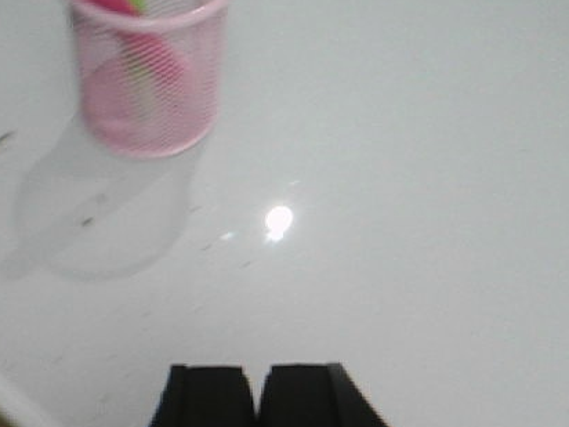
**What's the 3D distance the point at <379, 21> to the point at <95, 321>?**
27.5 cm

**Can you tell how far the point at <557, 413> is from the camera?**
32.9 cm

**Which of the point at <379, 21> and the point at <202, 15> is the camera farther from?**
the point at <379, 21>

**distance camera the point at <323, 122>**
41.1 cm

**closer to camera: the point at <95, 321> or the point at <504, 241>?**
the point at <95, 321>

**How far does the point at <243, 261> lie from the point of view of this shot?**
35.3 cm

